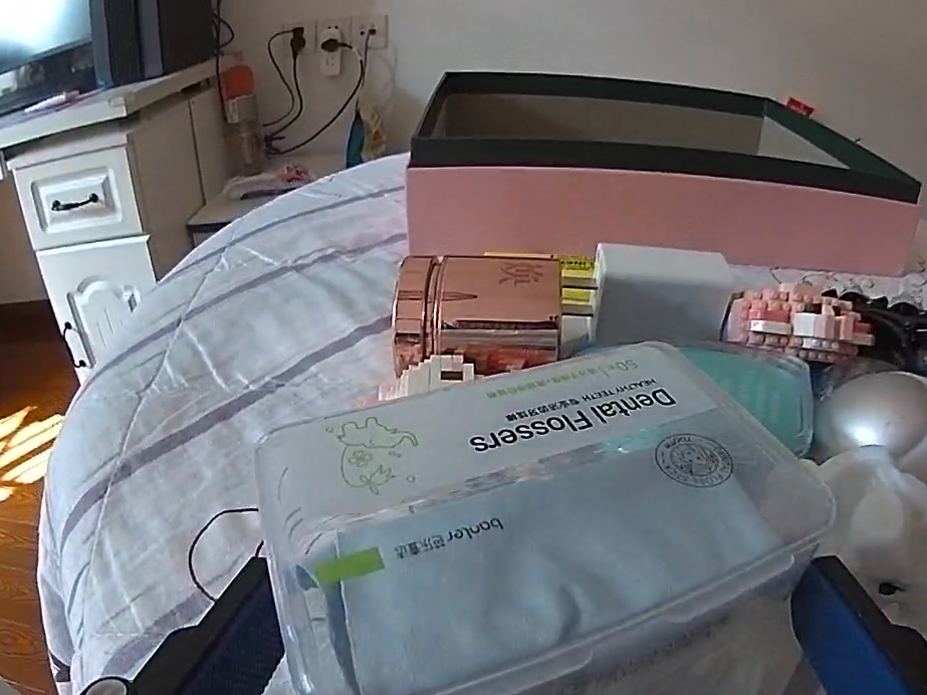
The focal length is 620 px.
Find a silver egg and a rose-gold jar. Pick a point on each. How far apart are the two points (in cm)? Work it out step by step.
Silver egg: at (902, 412), depth ≈ 13.7 cm
Rose-gold jar: at (489, 312), depth ≈ 18.8 cm
Gap across the image ≈ 11.0 cm
Depth gap = 18.8 − 13.7 = 5.1 cm
Straight-line distance = √(gap across the image² + depth gap²) = √(11.0² + 5.1²) = 12.1 cm
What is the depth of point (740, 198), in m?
0.291
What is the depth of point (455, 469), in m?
0.103
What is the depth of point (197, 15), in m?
1.001
